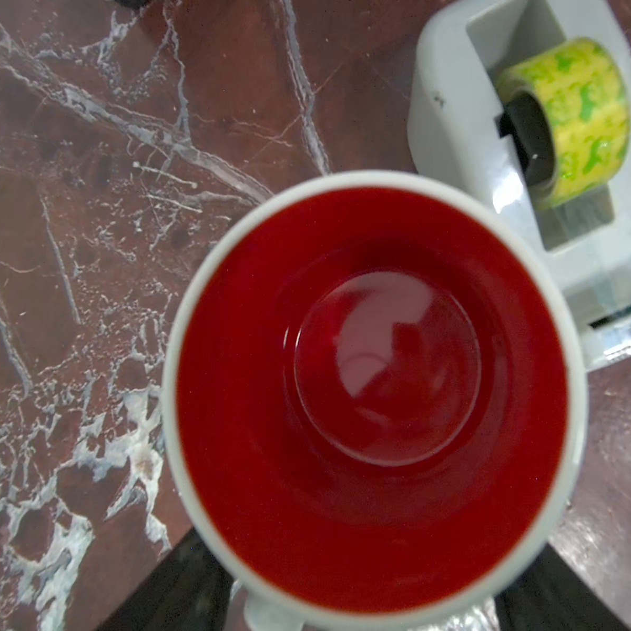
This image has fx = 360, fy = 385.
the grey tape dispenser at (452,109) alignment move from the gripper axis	Right: 1.0in / up: 3.6in.
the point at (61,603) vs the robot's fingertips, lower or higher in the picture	Lower.
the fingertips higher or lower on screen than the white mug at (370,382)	Lower.
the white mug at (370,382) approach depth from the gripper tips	2.0in.
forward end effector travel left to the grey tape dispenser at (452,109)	2.2in.
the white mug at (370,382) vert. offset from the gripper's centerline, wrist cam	Up: 0.1in.
